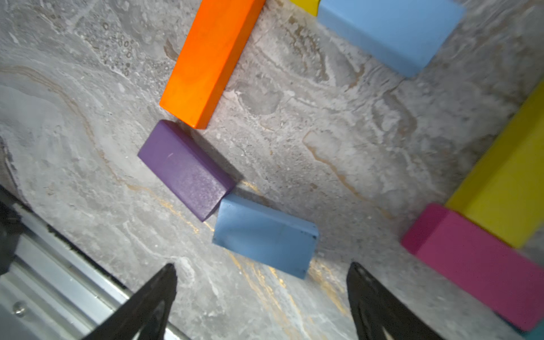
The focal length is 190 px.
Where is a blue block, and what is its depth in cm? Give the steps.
Position in the image: (265, 235)
Endpoints: (217, 217), (314, 253)
Apparent size = sqrt((314 - 217)^2 + (253 - 217)^2) = 103 px
Actual size: about 6.0 cm
Distance = focal length * actual size / apparent size = 190 * 6.0 / 103 = 11.1 cm
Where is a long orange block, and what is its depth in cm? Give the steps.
Position in the image: (210, 61)
Endpoints: (184, 43), (234, 66)
Apparent size = sqrt((234 - 184)^2 + (66 - 43)^2) = 55 px
Actual size: about 3.2 cm
Distance = focal length * actual size / apparent size = 190 * 3.2 / 55 = 11.1 cm
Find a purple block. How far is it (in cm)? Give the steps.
Position in the image: (185, 169)
Endpoints: (150, 133), (219, 202)
Apparent size = sqrt((219 - 150)^2 + (202 - 133)^2) = 98 px
Actual size: about 6.0 cm
Distance = focal length * actual size / apparent size = 190 * 6.0 / 98 = 11.6 cm
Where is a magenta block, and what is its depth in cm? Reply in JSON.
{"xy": [477, 265], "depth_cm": 9.4}
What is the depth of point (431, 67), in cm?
10.4
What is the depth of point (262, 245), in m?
0.114
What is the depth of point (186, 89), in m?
0.115
